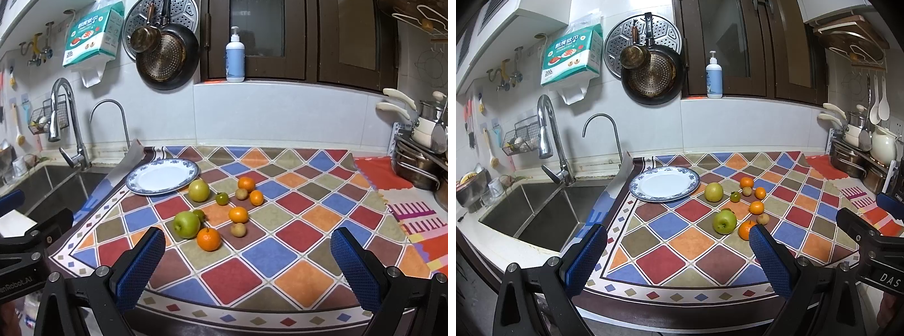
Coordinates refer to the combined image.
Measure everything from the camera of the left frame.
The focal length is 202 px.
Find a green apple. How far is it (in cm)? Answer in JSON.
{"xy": [187, 224], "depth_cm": 32.5}
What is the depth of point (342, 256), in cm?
8.8
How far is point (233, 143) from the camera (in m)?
0.67
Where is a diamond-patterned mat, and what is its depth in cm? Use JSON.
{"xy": [294, 237], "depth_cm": 34.6}
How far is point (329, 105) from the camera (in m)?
0.60
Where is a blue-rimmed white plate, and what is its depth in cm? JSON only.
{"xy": [162, 176], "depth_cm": 55.0}
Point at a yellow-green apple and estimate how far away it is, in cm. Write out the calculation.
Location: (198, 190)
Edges: (190, 184), (207, 200)
Size in the image = √((207 - 190)² + (200 - 184)²) = 23 px
True size ≈ 5.2 cm
Distance from the camera = focal length · true size / size in the image = 202 · 5.2 / 23 = 45.7 cm
